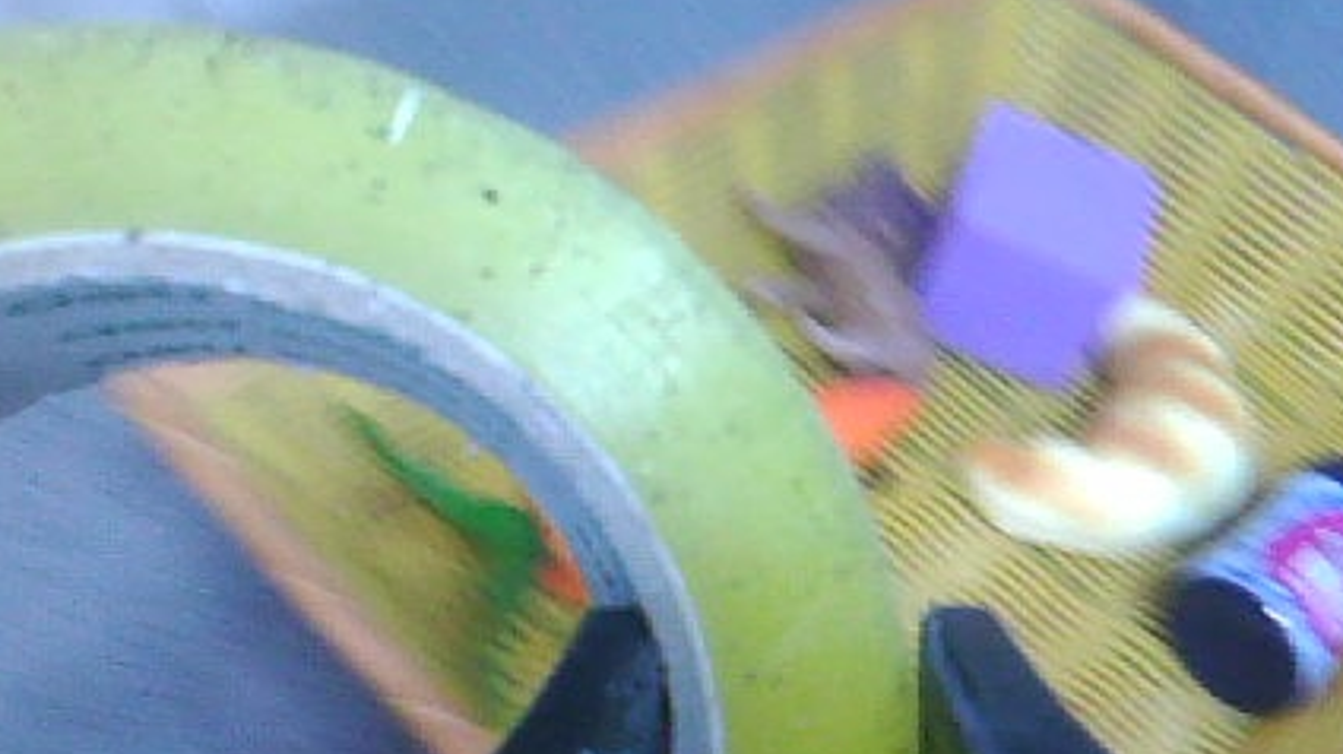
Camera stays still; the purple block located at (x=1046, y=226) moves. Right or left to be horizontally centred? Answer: Left
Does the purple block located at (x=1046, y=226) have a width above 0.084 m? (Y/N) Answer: N
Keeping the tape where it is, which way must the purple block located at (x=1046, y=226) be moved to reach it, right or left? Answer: Left
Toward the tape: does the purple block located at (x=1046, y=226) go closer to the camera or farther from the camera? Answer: Closer
